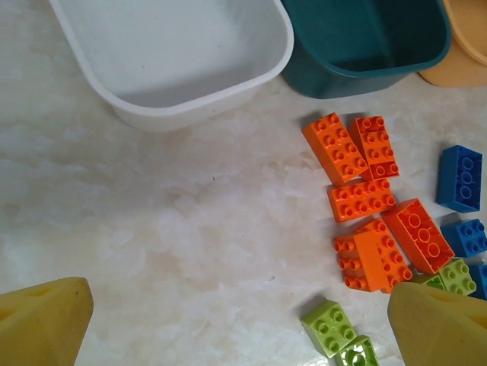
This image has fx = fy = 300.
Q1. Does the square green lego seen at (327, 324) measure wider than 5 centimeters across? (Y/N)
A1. N

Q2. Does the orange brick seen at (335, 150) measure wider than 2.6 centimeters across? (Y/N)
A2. Y

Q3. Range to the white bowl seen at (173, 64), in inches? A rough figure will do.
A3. 11 inches, roughly.

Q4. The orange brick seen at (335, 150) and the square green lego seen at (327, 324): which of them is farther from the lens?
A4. The orange brick sits farther back.

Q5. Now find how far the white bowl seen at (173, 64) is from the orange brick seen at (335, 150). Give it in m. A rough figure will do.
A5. That's roughly 0.17 meters.

